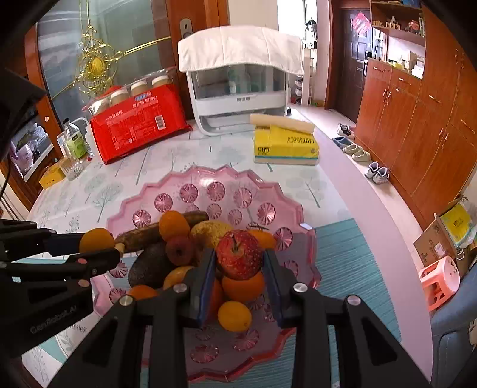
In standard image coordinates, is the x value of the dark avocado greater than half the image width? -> No
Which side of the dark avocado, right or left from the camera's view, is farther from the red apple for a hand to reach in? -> Left
